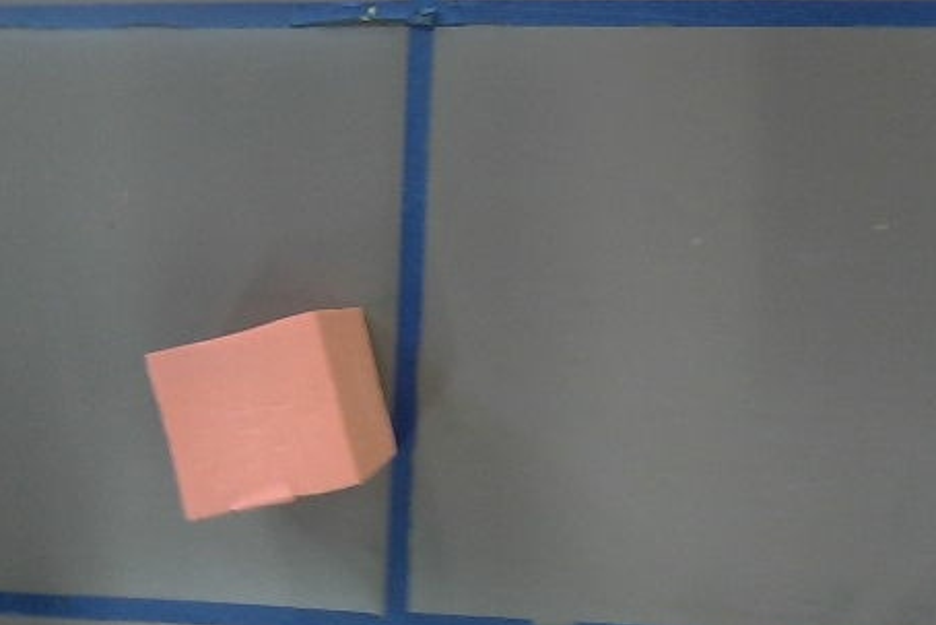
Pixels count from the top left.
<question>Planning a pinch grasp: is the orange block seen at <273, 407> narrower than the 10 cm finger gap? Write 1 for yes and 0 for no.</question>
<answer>1</answer>
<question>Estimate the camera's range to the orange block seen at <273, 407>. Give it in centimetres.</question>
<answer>31.7 cm</answer>
